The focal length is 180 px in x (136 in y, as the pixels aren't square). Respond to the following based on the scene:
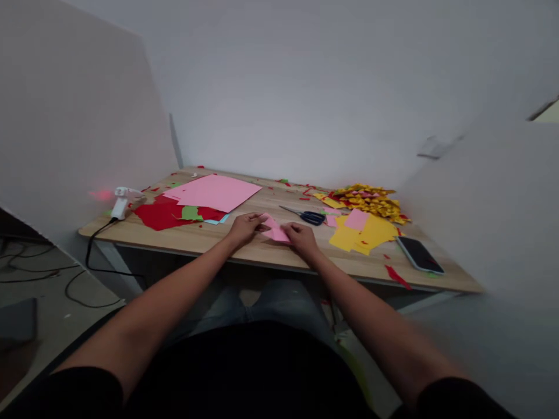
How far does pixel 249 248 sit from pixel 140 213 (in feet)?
1.084

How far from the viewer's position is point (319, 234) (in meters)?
0.568

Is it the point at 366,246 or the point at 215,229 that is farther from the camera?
the point at 366,246

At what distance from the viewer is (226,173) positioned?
0.824 metres

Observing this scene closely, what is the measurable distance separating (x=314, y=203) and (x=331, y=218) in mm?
123

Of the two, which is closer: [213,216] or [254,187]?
[213,216]

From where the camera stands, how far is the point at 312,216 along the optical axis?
0.639 metres

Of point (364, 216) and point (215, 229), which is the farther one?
point (364, 216)

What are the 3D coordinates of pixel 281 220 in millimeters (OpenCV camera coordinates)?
(4, 45, 561)

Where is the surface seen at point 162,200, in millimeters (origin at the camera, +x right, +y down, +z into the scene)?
(-367, -39, 539)

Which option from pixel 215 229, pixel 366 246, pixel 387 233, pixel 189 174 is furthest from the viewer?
pixel 189 174

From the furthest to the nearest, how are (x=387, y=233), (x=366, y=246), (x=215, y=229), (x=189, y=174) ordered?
(x=189, y=174)
(x=387, y=233)
(x=366, y=246)
(x=215, y=229)

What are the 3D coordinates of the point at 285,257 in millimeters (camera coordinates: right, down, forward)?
(12, 152, 440)

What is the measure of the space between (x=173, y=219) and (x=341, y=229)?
1.673 feet

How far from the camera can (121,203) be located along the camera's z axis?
0.423 meters

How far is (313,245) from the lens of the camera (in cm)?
42.4

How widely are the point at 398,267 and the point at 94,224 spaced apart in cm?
76.4

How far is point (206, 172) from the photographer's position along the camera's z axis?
783 millimetres

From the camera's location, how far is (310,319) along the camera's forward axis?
0.423 metres

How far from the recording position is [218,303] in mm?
408

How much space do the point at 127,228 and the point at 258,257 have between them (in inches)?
13.19

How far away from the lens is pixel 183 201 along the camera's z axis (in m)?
0.547

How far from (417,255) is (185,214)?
2.242 ft
